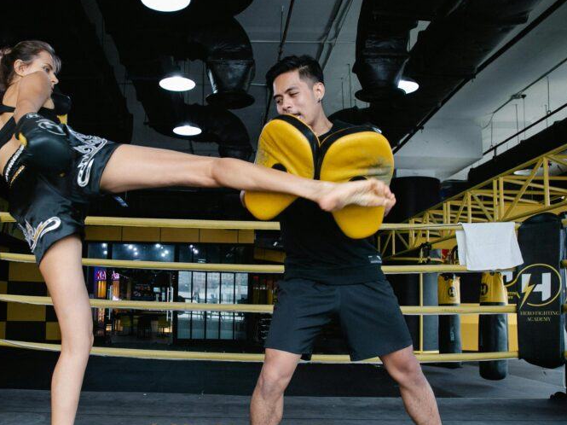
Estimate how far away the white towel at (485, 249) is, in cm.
243.6
